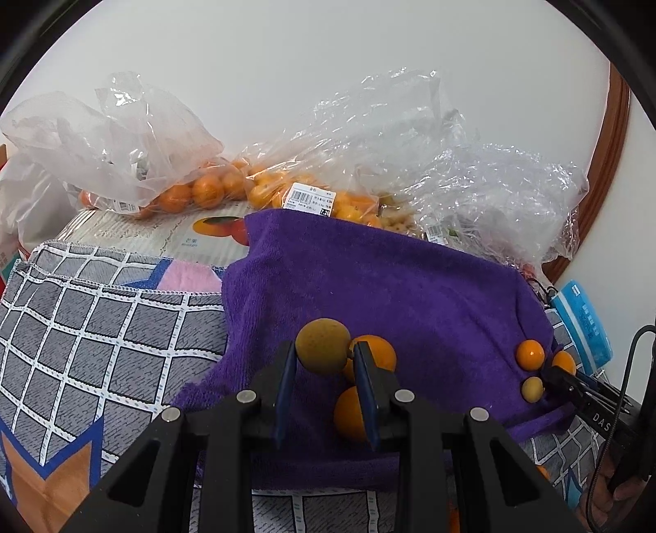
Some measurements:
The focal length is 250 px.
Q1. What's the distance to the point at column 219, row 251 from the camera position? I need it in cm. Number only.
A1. 22

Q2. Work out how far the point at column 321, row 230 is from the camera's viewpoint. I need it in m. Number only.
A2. 0.23

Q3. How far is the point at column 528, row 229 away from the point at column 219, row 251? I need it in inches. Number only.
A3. 15

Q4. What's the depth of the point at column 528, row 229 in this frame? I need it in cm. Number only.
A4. 24

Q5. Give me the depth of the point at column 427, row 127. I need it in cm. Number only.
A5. 26

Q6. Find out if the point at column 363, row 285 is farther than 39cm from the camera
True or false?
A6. False

